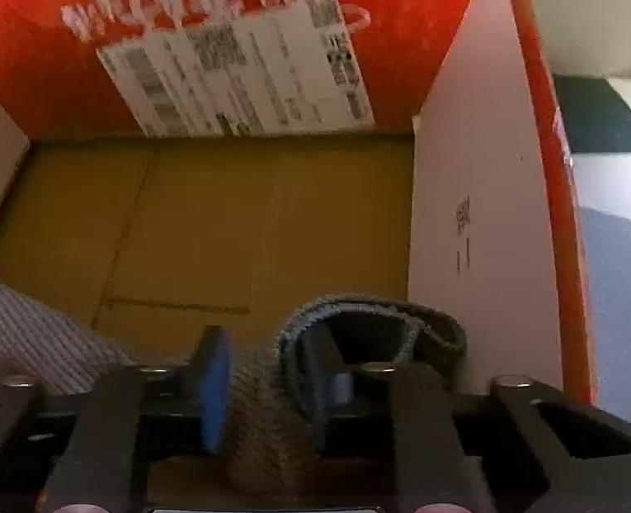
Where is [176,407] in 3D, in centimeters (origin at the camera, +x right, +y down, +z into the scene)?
(-2.1, 2.3, 9.0)

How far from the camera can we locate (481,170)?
0.205 meters

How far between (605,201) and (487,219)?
0.460 feet

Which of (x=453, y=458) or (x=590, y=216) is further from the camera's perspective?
(x=590, y=216)

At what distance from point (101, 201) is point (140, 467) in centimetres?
28.3

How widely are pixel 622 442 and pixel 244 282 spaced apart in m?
0.229

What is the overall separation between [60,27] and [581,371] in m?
0.285

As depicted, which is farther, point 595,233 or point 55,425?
point 595,233

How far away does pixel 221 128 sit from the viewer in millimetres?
326

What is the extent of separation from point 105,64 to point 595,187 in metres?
0.266

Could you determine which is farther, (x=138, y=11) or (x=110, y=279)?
(x=110, y=279)

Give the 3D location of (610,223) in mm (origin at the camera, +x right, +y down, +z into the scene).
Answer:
(149, -14, 285)

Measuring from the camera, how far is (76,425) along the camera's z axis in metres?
0.077

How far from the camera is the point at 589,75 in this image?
1.154ft

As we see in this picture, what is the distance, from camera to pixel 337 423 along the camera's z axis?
0.095 metres

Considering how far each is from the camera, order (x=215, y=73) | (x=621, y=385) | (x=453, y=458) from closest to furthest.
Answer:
(x=453, y=458) < (x=621, y=385) < (x=215, y=73)

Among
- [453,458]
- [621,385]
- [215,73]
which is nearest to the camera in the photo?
[453,458]

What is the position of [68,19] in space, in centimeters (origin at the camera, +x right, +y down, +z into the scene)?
(-12.4, -11.9, 27.8)

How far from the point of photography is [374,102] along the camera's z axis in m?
0.299

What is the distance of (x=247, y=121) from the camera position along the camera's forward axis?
0.320m

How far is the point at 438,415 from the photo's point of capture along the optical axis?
8.4 cm

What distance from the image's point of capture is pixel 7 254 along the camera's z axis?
1.059 ft

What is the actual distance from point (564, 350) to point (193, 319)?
0.192 m
